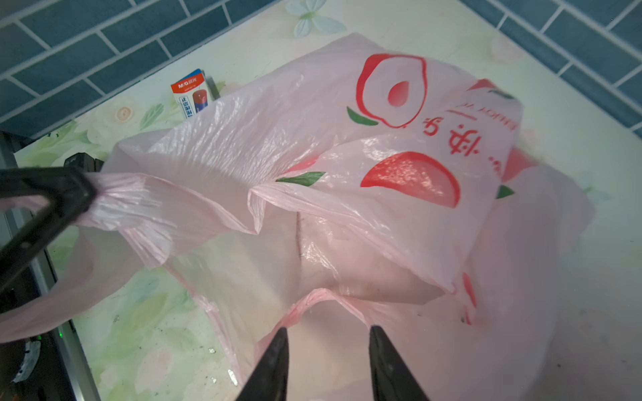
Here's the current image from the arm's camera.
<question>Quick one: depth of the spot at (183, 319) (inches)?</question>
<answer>10.0</answer>
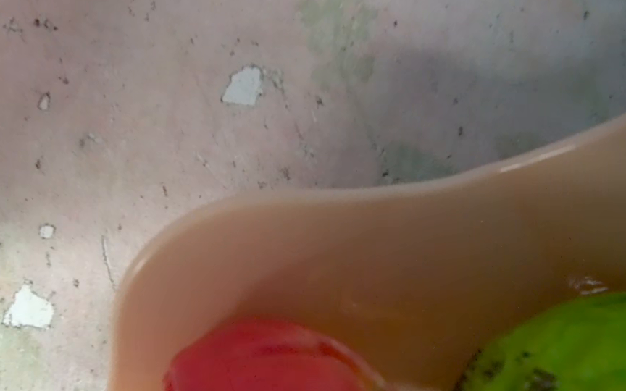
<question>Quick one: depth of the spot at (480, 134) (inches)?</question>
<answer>5.9</answer>
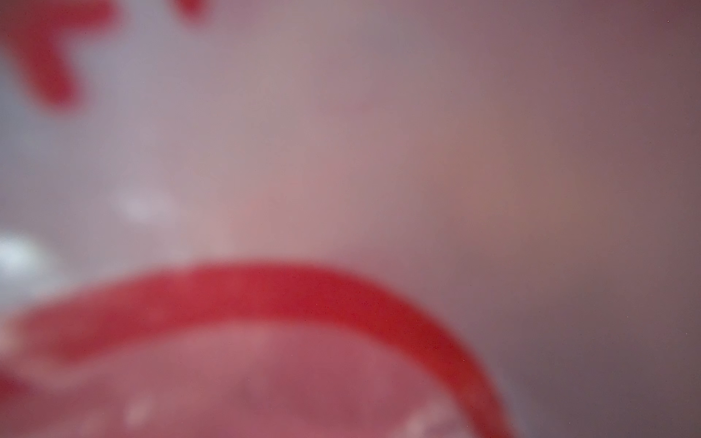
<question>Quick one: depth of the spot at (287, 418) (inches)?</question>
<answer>2.7</answer>
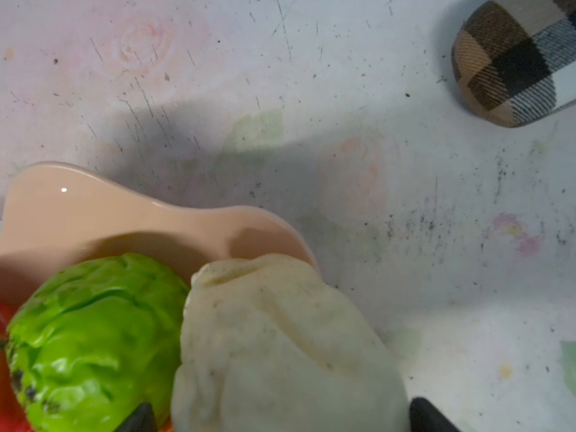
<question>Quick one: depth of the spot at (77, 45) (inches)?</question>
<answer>7.8</answer>
